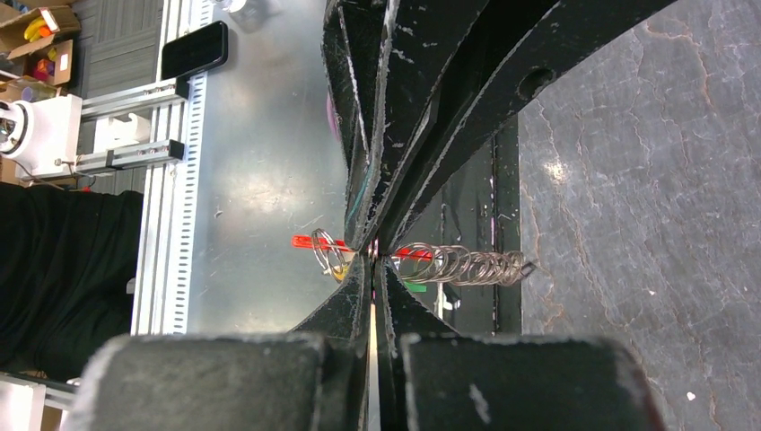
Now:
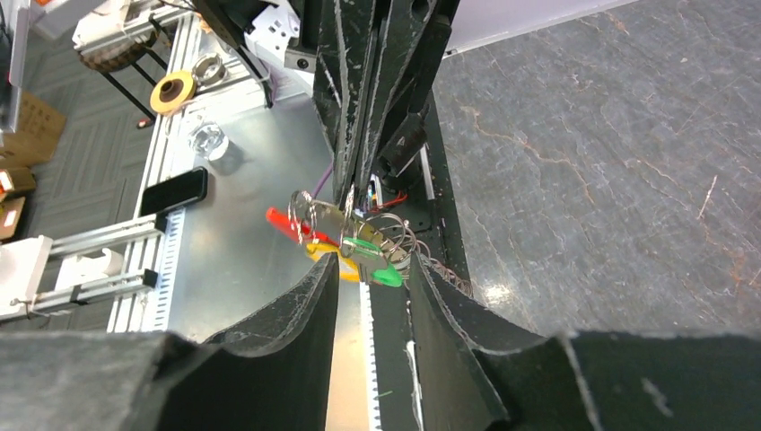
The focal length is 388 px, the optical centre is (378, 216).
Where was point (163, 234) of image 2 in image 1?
[187, 101]
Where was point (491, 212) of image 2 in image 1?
[562, 104]
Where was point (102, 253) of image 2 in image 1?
[129, 118]
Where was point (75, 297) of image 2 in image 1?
[110, 163]
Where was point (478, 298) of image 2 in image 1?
[525, 210]
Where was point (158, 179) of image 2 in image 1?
[177, 32]
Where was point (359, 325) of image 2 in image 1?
hidden
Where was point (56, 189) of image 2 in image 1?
[100, 32]
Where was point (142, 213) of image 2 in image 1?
[163, 75]
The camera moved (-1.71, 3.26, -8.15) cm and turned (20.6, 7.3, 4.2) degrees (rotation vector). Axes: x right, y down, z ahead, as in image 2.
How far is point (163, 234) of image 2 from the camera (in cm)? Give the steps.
In image 1: (187, 101)
Lens distortion: small
Without the rotation = (187, 101) rotated by (-20.6, -7.3, -4.2) degrees = (126, 257)
Parallax in x = 126 - 163 = -37 px
Pixels from centre = 126 - 378 = -252 px
Depth = (focal length · move right - pixels from centre · move ahead) / parallax = (388 · (-1.71) - (-252) · (-8.15)) / (-37) = (-663.48 - 2053.8) / (-37) = -2717.28 / (-37) = 73.4 cm
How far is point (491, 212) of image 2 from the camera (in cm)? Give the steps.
In image 1: (562, 104)
Lens distortion: small
Without the rotation = (562, 104) rotated by (-20.6, -7.3, -4.2) degrees = (495, 238)
Parallax in y = 238 - 212 = 26 px
Pixels from centre = 238 - 216 = 22 px
Depth = (focal length · move down - pixels from centre · move ahead) / parallax = (388 · 3.26 - 22 · (-8.15)) / 26 = (1264.88 - (-179.3)) / 26 = 1444.18 / 26 = 55.5 cm
